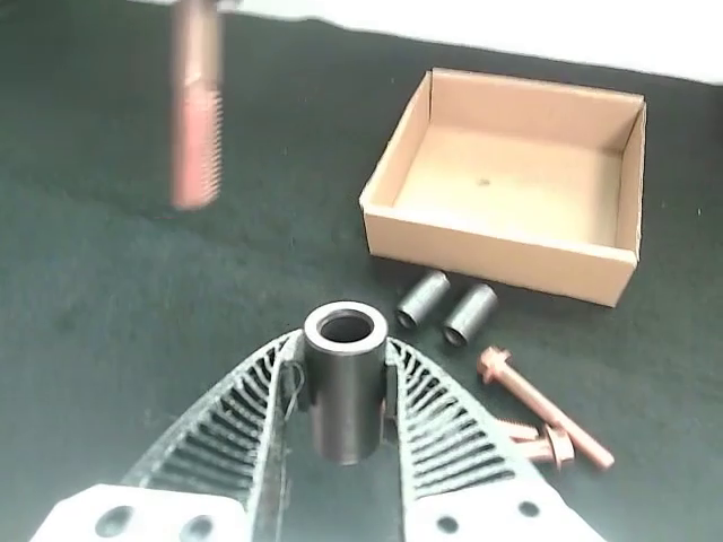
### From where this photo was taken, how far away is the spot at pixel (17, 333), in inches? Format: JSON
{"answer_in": 13}

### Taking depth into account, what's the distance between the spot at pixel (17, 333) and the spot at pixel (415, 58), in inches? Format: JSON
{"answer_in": 16}

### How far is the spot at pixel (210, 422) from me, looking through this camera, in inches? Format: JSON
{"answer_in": 4}

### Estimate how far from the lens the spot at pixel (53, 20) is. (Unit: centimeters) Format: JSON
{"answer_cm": 66}

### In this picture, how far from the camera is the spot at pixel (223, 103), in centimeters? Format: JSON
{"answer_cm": 49}

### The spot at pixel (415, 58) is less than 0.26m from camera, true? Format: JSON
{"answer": false}

